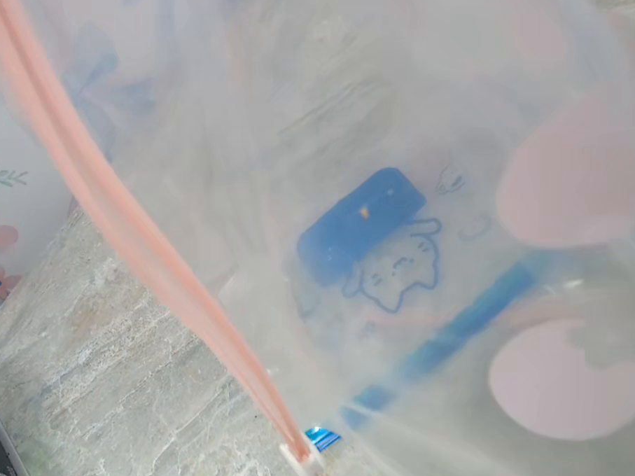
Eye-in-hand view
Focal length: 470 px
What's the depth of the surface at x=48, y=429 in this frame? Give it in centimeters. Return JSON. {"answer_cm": 38.8}
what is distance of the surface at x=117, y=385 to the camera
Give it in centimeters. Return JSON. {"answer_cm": 38.5}
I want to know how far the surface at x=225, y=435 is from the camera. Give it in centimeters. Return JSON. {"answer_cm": 31.4}
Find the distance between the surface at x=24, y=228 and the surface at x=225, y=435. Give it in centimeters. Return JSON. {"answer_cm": 46.9}
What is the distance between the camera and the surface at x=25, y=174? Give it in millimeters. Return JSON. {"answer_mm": 596}
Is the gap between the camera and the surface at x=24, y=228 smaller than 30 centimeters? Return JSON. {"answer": false}
